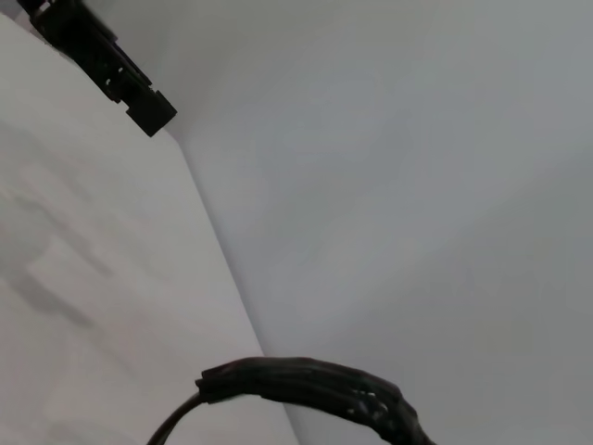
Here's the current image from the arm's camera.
Please compare the spot at (566, 61) and the spot at (296, 210) and say which is nearer to the camera. -> spot at (566, 61)
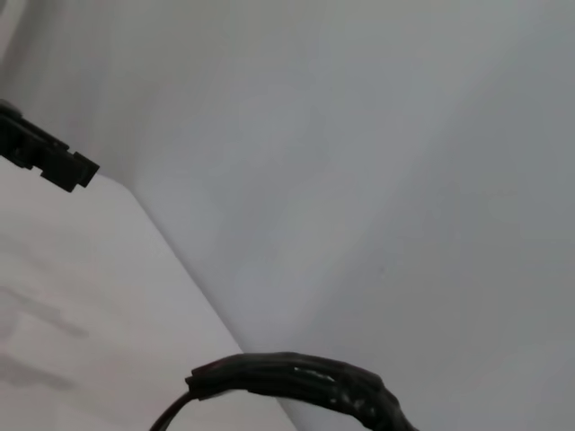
Please compare the spot at (62, 342) and the spot at (212, 110) and say which is nearer to the camera. -> spot at (62, 342)
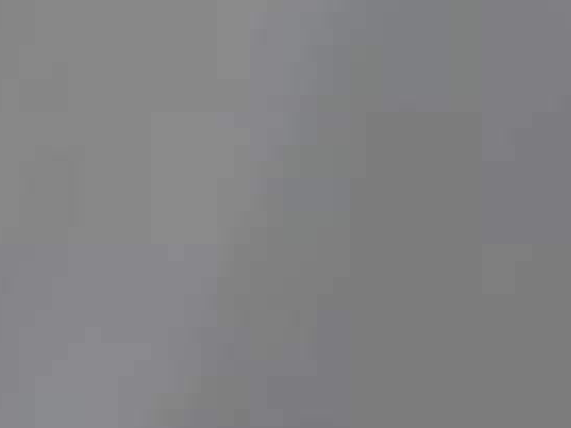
Please compare the spot at (478, 358) and the spot at (205, 191) and say which is nearer to the camera. -> spot at (478, 358)
